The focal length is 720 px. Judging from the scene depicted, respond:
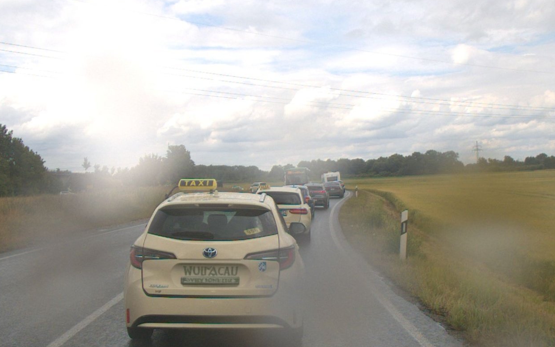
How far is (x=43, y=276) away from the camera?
38.6 ft

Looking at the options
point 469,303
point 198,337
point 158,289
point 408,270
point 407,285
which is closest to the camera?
point 158,289

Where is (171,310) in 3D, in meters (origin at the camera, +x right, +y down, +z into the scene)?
(-0.91, 1.11, 6.09)

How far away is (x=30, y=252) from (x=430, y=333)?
11275mm

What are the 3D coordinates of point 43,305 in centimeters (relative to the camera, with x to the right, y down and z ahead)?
(-301, 161, 911)

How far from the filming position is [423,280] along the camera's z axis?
10.8m

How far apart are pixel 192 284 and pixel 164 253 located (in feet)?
1.16

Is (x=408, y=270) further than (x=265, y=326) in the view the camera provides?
Yes

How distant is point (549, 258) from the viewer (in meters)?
16.6

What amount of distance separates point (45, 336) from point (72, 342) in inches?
16.5

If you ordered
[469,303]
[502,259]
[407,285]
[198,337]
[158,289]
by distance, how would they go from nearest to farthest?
[158,289], [198,337], [469,303], [407,285], [502,259]

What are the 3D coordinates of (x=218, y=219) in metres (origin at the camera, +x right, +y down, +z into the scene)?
(-0.58, 0.43, 7.00)

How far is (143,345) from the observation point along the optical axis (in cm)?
630

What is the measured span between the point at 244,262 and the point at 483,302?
442cm

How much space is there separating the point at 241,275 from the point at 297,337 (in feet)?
2.48

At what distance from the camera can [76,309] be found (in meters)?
8.84

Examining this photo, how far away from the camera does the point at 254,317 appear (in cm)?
609

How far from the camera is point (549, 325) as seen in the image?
7942 millimetres

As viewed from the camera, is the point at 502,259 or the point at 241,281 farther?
the point at 502,259

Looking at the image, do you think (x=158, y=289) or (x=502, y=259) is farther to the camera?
(x=502, y=259)

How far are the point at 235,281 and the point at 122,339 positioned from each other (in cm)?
151

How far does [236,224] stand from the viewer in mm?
8217

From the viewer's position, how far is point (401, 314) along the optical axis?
29.1 ft
